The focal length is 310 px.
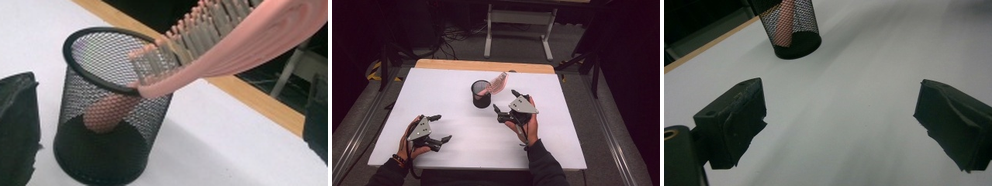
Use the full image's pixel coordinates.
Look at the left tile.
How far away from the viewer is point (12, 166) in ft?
0.243

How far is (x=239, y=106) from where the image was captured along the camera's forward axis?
15.94 inches

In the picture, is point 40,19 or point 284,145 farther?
point 40,19

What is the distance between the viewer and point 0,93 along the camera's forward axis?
7.4 cm

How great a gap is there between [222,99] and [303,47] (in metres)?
1.295

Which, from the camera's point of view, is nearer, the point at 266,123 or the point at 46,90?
the point at 46,90

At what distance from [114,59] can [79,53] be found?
1.20 inches

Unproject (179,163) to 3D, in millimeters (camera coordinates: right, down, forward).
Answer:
(14, 65, 294)

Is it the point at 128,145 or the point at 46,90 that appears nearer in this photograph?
the point at 128,145

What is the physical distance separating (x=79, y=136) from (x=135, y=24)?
1.213 feet

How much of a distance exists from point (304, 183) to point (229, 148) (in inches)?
3.07

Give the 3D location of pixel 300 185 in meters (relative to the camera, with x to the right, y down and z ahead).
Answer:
(0.132, 0.090, 0.321)

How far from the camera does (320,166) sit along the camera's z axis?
354mm

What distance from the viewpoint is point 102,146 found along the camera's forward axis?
0.743 ft

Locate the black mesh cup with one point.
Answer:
(111, 109)

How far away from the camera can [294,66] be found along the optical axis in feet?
5.133

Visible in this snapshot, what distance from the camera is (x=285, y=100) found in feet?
6.092

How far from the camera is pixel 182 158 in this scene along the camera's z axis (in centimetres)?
30.1
